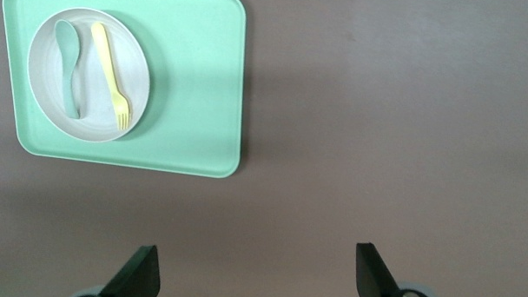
In the gripper's forward direction, the gap from the tips to the fork at (120, 103) measures 354 mm.
The tray at (188, 30) is located 389 mm from the end effector's fingertips.
In the camera picture, the jaws need to travel toward the fork at (120, 103) by going up.
